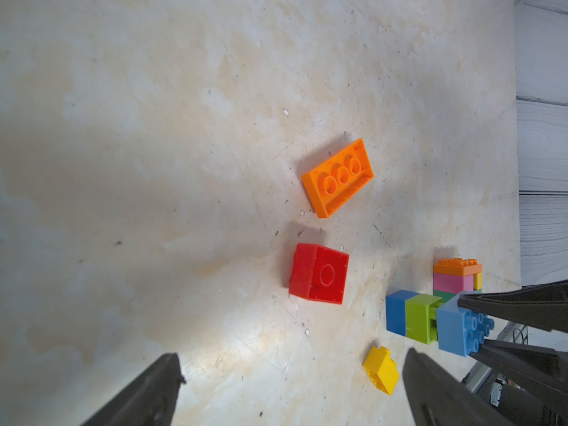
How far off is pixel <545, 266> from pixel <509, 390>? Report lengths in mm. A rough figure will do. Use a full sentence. The straight-line distance between pixel <509, 390> and pixel <545, 266> is 346 mm.
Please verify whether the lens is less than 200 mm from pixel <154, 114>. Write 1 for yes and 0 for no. 1
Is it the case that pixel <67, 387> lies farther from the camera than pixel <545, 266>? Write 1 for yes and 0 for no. 0
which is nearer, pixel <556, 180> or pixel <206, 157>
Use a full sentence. Between pixel <556, 180> and pixel <206, 157>, the one closer to the camera is pixel <206, 157>.
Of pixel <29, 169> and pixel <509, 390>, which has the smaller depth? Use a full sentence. The nearer to the camera, of pixel <29, 169> and pixel <509, 390>, is pixel <29, 169>.
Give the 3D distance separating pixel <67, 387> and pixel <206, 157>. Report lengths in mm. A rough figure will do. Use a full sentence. As the crow flies, pixel <67, 387> to pixel <206, 157> is 108 mm.
